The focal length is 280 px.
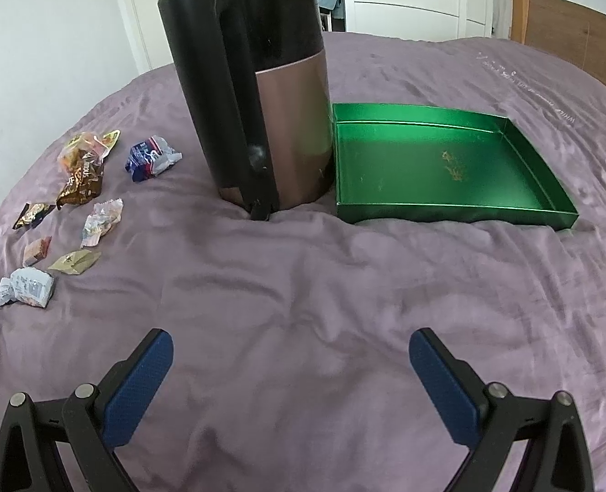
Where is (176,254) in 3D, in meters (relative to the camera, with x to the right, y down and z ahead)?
(-0.112, 0.007, 0.233)

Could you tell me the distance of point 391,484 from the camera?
0.108m

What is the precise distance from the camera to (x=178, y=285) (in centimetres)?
21.0

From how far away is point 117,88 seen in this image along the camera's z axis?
1.545 metres

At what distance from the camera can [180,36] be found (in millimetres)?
113

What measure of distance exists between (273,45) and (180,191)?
20.1 centimetres

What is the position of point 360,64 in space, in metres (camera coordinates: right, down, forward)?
(0.144, -0.437, 0.571)

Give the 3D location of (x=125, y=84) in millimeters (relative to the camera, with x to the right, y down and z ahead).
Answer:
(-1384, -1293, 1631)

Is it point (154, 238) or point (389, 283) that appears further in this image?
point (154, 238)

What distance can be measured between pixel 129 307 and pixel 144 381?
5.83 inches

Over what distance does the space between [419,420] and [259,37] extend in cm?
26.8

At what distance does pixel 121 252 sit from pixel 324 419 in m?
0.238

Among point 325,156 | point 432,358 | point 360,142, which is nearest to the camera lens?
point 432,358

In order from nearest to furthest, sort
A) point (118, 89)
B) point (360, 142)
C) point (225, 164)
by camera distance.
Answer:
point (225, 164) → point (360, 142) → point (118, 89)

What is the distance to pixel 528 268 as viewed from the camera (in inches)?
7.72

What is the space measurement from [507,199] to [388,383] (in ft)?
0.882

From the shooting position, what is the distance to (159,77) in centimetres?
82.2

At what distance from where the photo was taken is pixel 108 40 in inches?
51.25

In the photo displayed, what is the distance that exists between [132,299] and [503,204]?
39.5cm

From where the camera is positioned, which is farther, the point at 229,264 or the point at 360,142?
the point at 360,142

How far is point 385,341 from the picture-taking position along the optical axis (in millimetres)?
170

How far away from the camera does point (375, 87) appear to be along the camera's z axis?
18.26 inches

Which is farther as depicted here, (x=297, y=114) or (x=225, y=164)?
(x=297, y=114)
